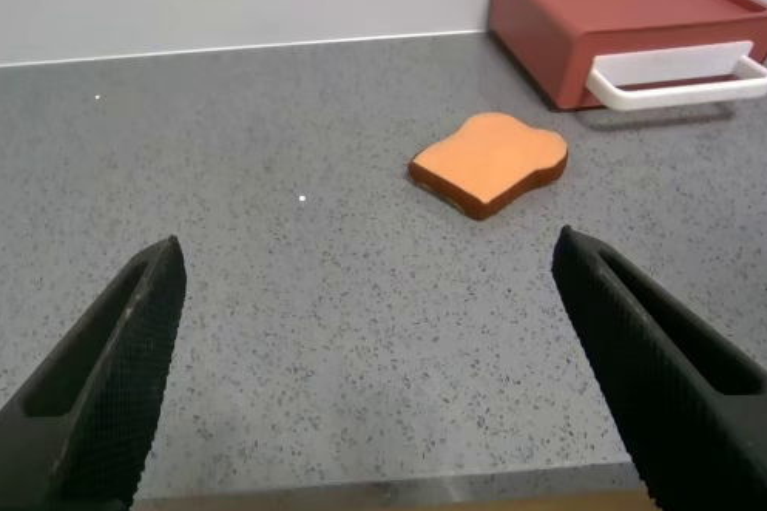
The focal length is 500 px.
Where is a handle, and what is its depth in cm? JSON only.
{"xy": [655, 65], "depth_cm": 45.8}
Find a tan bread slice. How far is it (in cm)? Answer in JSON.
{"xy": [500, 158], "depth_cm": 40.4}
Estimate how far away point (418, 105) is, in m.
0.513
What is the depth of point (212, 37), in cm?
62.8
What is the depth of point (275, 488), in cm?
25.3
